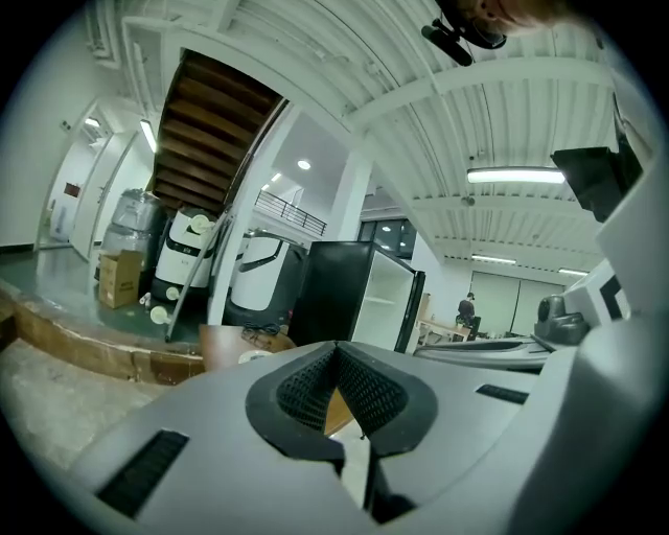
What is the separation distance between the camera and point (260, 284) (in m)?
1.940

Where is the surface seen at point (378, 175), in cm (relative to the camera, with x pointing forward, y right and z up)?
(275.2, 87.6, 177.4)

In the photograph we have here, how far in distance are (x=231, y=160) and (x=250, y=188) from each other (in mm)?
1688

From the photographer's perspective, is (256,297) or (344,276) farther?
(256,297)

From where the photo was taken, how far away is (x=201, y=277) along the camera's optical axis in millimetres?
1886

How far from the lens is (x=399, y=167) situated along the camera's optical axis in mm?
2802

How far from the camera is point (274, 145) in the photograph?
1600 millimetres

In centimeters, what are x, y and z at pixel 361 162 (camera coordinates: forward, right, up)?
(215.5, 42.1, 160.0)

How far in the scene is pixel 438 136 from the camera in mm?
1780

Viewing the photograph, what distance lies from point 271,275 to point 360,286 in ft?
5.362

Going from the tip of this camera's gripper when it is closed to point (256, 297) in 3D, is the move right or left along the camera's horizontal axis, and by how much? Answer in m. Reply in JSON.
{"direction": "left", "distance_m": 1.021}

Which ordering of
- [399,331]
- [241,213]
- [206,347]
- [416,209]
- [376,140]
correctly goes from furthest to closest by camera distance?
[416,209]
[376,140]
[241,213]
[399,331]
[206,347]

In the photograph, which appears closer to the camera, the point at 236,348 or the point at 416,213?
the point at 236,348

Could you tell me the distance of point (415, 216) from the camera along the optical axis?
3.899 meters

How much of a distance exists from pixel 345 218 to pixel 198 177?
3.004 meters

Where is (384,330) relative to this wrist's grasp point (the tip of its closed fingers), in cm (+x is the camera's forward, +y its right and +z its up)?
(89.8, 33.6, -38.8)

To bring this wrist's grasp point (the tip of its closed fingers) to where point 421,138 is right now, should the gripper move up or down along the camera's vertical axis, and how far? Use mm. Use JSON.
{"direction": "up", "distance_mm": 2132}

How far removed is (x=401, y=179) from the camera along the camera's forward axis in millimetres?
3095

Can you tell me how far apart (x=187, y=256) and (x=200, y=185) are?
5.934 ft

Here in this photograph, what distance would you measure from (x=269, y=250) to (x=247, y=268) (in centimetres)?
38.5

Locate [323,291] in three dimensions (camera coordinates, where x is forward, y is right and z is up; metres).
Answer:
(0.789, -0.052, -0.125)

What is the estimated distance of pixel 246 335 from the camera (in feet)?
2.608

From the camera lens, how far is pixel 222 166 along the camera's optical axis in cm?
230.5

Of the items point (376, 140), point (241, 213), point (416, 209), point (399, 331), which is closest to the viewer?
point (399, 331)

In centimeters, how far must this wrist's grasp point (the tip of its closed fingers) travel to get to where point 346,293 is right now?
57.3

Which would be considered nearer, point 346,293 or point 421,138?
point 346,293

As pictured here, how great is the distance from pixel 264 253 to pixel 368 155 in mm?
2242
